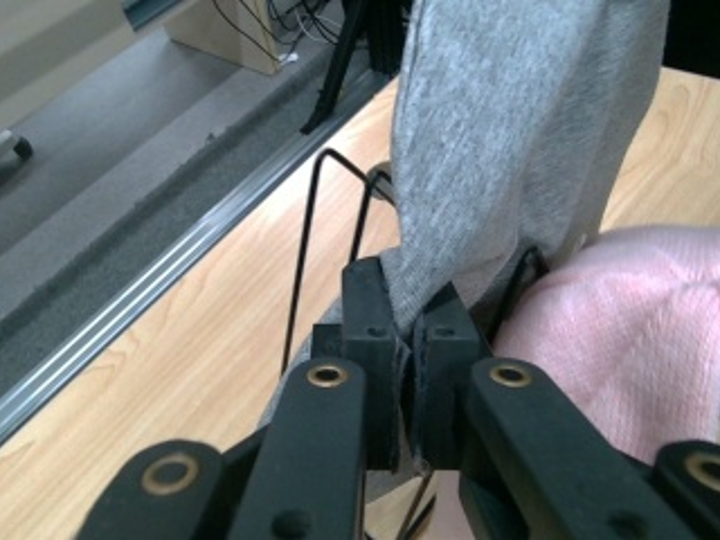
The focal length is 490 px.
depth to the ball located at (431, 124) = not found
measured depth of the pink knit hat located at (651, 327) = 4.9 inches
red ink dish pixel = not in the image
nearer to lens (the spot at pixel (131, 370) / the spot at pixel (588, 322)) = the spot at pixel (588, 322)
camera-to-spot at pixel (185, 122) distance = 58.6 inches
